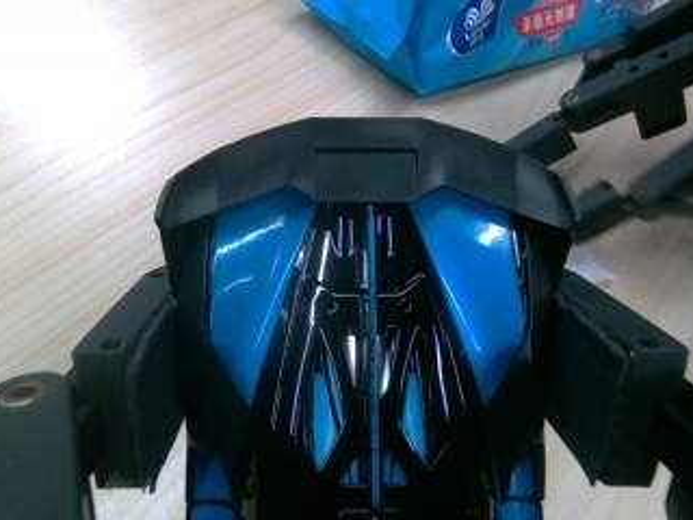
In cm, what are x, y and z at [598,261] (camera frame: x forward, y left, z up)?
(22.6, -11.6, -0.1)

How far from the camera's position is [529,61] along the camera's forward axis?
289mm

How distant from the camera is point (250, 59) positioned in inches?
10.72

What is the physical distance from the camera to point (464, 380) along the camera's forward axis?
0.250ft

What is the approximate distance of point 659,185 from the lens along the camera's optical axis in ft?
0.572

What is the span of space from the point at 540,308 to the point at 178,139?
20.3 centimetres

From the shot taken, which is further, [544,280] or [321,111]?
[321,111]

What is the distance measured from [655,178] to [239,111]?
0.619ft

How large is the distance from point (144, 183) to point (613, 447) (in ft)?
0.672

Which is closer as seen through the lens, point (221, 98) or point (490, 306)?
point (490, 306)

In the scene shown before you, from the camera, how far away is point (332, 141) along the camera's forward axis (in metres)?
0.076

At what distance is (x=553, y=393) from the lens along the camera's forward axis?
82 millimetres

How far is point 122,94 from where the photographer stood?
24.3 cm

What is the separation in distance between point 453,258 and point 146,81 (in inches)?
9.36

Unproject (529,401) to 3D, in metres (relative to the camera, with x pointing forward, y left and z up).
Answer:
(0.078, -0.029, -0.023)

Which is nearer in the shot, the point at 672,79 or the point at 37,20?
the point at 672,79

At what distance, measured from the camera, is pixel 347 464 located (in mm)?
76
